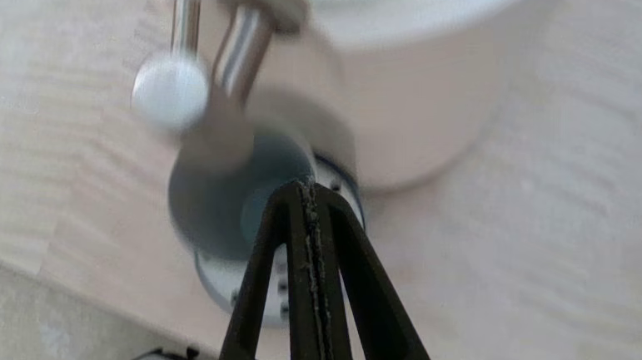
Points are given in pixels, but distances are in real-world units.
Query: Tell me how far it is between the spot at (47,209) and the spot at (81,91).
Result: 10.7 cm
Query: Estimate the distance between the camera and the spot at (558,37).
Result: 42.5 cm
Query: Find the depth of the spot at (81,91).
Result: 45.4 cm
Query: How far is it from the spot at (558,37) over to the spot at (136,198)?
Result: 34.5 cm
Query: For this image, determine the depth of the spot at (166,275).
Result: 41.0 cm
Query: What distance is the spot at (47,209) from the camera at?
Result: 43.3 cm
Query: Find the distance between the spot at (491,274) and the spot at (74,133).
Result: 35.4 cm
